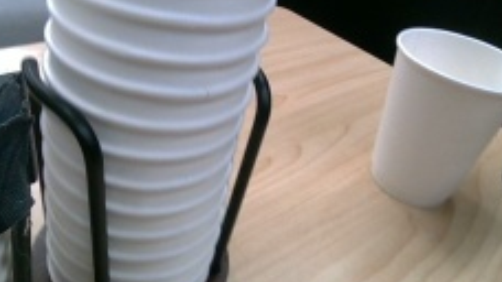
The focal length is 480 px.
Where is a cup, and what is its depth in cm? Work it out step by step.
Pixel: (432, 153)
Edges: (425, 206), (468, 35)
Size in pixels = sqrt((468 - 425)^2 + (206 - 35)^2) = 176 px
Real size ≈ 12.9 cm
Distance from the camera = focal length * real size / size in pixels = 480 * 12.9 / 176 = 35.2 cm
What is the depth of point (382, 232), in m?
0.32
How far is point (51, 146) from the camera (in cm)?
19.3
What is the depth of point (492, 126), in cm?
30.2
